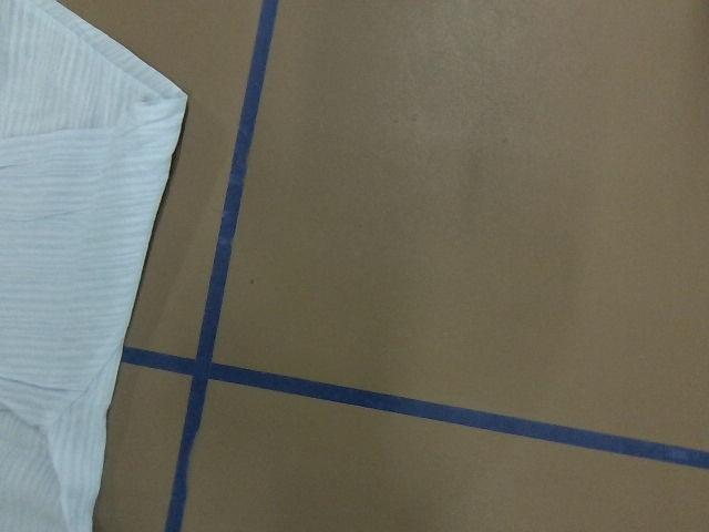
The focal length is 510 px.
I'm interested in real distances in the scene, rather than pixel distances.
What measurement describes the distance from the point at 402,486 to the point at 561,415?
0.329 ft

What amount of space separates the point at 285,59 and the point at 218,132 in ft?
0.200

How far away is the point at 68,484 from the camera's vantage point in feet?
0.967

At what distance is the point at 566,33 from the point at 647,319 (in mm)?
175

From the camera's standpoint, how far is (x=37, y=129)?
0.321 m

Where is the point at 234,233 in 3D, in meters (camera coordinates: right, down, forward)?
(-0.074, -0.019, 0.312)

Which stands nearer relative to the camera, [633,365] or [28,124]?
[633,365]

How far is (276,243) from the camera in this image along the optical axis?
310 millimetres

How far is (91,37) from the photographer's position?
32.2cm

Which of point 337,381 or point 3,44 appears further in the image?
point 3,44

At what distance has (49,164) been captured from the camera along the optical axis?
31.8cm

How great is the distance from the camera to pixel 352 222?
308 mm

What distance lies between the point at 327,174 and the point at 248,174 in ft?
0.158

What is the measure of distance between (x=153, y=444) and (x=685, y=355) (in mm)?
315

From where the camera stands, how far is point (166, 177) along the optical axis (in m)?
0.305

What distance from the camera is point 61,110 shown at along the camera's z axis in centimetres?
32.0

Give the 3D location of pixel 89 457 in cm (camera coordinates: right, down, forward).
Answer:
(-15.8, 11.4, 30.3)

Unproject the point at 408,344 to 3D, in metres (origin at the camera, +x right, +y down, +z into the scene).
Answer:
(0.031, 0.047, 0.302)

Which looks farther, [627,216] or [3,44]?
[3,44]

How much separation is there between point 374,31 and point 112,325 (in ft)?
0.778

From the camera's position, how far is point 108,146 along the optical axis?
0.314 meters
